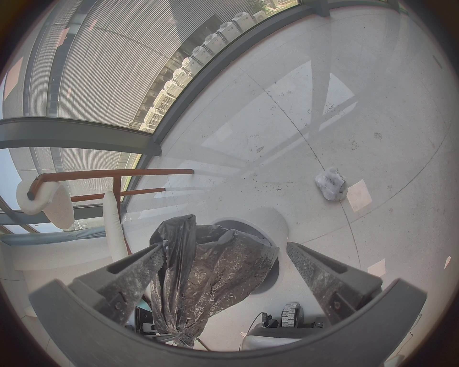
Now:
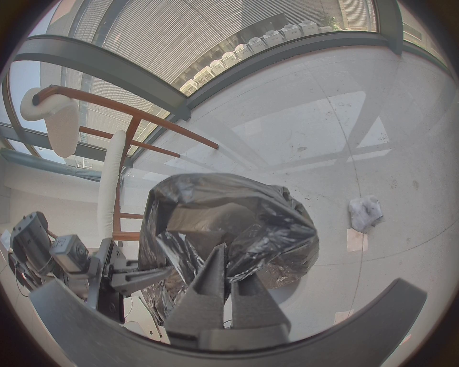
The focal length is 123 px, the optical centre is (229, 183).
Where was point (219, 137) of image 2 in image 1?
[190, 161]
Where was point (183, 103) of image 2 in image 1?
[150, 141]
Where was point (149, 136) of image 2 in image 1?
[131, 181]
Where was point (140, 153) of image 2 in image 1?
[129, 197]
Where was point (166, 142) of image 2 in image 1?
[148, 180]
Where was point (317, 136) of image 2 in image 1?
[268, 133]
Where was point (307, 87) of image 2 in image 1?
[247, 90]
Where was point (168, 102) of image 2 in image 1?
[136, 146]
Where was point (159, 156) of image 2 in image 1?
[147, 194]
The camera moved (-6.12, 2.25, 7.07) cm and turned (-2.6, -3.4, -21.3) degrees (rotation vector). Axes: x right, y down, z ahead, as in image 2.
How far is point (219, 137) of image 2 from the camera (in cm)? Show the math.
Same point in image 1: (190, 161)
Lens distortion: small
Corrected for the turn = (190, 161) rotated by (2.6, 3.4, 21.3) degrees = (209, 144)
Parallax in x = 209 - 219 = -10 px
Pixels from centre = 209 - 229 = -20 px
Depth = (focal length * move right - pixels from centre * move ahead) / parallax = (123 * (-6.12) - (-20) * 7.07) / (-10) = (-752.76 - (-141.4)) / (-10) = -611.36 / (-10) = 61.1 cm
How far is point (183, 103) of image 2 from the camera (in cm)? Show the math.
Same point in image 1: (150, 141)
Lens distortion: too large to triangulate
Estimated depth ~ 75.6 cm
